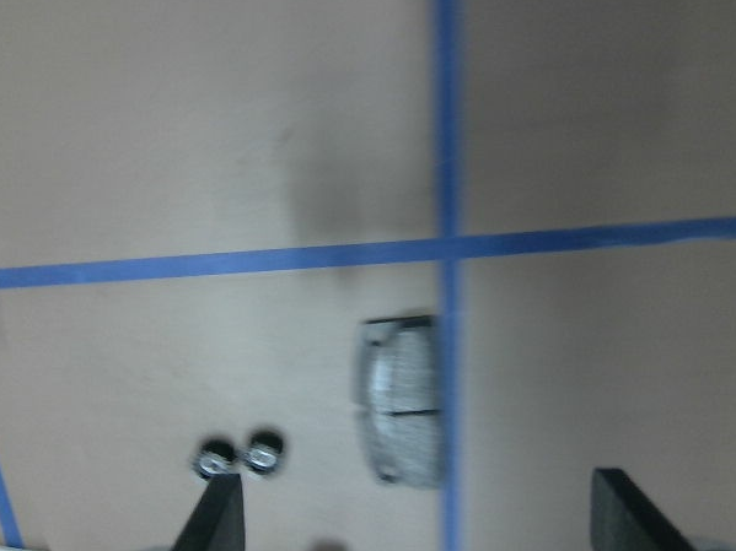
(1) Please tell me the depth of the point at (311,443) as seen from the camera. No need to be exact.
Solution: 33cm.
(2) Distance from camera to the point at (6,400): does it exceed 17cm?
Solution: Yes.
(3) I want to know how far the point at (413,161) is from the camera. No need to be exact.
Solution: 28cm.
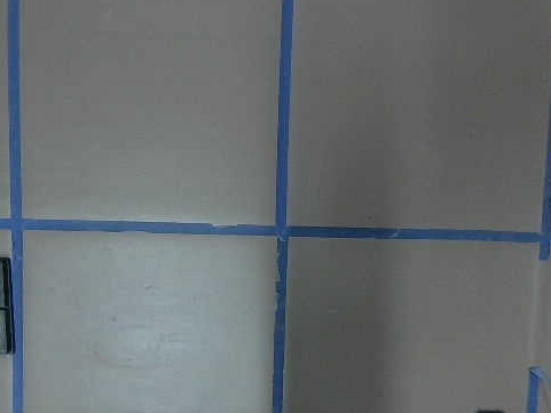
(4) Please tell me the depth of the point at (217,379) as seen from the camera. No need to be exact.
Solution: 49cm.
(5) Distance from camera to the point at (246,303): does it exceed 20cm?
Solution: Yes.
(6) I want to know how far the point at (311,34) is from the camera. No need to be exact.
Solution: 48cm.
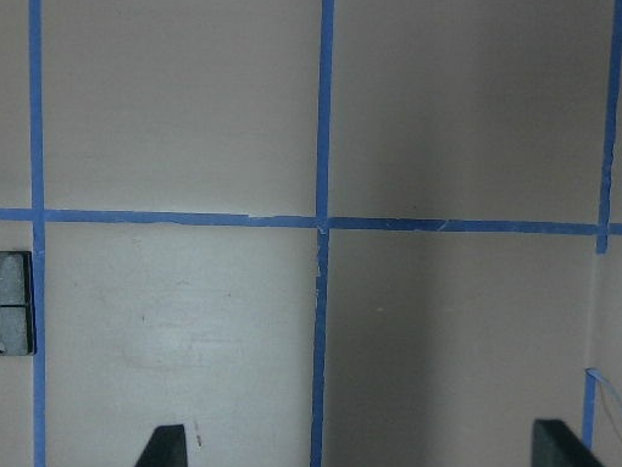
(7) Please tell me the depth of the point at (354,194) as seen from the camera. No need to be exact.
Solution: 48cm.
(8) Distance from camera to the point at (612,411): does it exceed 80cm?
Solution: No.
(9) I want to know how far the point at (510,38) is from the camera. No need to be exact.
Solution: 47cm.
